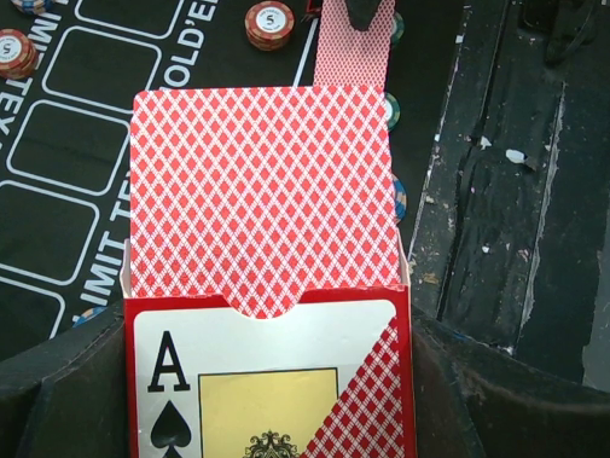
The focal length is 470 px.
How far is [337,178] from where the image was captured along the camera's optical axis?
0.115 m

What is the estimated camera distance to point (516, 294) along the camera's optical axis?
0.397m

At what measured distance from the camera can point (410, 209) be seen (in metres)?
0.406

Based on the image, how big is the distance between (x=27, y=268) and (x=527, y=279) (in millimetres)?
410

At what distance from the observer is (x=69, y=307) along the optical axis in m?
0.363

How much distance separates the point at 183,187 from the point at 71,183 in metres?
0.325

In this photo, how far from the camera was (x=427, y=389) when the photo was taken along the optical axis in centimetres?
9.4

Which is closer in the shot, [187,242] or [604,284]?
[187,242]

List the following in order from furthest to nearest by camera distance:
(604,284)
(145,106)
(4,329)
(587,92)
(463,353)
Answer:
1. (587,92)
2. (604,284)
3. (4,329)
4. (145,106)
5. (463,353)

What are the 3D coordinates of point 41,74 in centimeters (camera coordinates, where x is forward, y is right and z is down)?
(41.2, -23.7, -13.9)

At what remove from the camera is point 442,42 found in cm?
45.1

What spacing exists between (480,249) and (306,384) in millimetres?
362

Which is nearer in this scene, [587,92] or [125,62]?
[125,62]

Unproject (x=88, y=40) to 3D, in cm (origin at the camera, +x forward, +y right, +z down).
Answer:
(42.4, -19.9, -17.3)

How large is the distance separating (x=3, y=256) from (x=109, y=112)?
0.492ft

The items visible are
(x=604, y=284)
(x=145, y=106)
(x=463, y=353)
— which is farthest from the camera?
(x=604, y=284)

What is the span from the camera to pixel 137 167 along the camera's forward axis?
113 mm

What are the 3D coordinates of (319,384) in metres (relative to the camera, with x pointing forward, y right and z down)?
(0.076, 0.002, 0.025)

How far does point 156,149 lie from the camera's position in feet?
0.373

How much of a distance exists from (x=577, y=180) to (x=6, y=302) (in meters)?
0.491

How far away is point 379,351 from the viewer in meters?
0.105

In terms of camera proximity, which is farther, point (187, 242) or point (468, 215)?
point (468, 215)

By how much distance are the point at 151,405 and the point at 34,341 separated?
0.380 m
